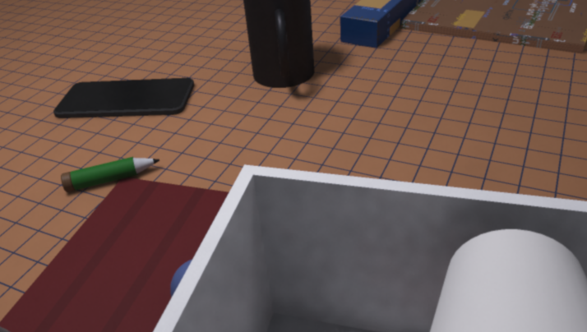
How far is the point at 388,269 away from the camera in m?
0.315

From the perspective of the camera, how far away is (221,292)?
0.885ft

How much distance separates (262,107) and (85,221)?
0.221m

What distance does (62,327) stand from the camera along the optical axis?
37.4 cm

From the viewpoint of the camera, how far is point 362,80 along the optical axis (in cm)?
61.8

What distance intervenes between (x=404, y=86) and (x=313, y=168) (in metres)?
0.171

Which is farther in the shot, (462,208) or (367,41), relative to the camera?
(367,41)

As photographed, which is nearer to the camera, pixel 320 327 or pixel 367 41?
pixel 320 327

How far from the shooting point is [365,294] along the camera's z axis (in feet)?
1.092

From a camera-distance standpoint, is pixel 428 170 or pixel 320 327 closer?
pixel 320 327

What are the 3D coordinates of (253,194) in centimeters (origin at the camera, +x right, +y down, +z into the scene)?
(-2.2, 1.6, 30.3)

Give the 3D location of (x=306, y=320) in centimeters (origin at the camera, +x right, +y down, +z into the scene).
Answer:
(0.8, 10.1, 36.2)

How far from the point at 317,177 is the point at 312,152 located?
0.226 m

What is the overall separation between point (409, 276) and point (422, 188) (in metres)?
0.062

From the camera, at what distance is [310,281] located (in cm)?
33.9

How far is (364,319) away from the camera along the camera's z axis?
0.347 meters

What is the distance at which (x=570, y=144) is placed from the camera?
1.634 feet
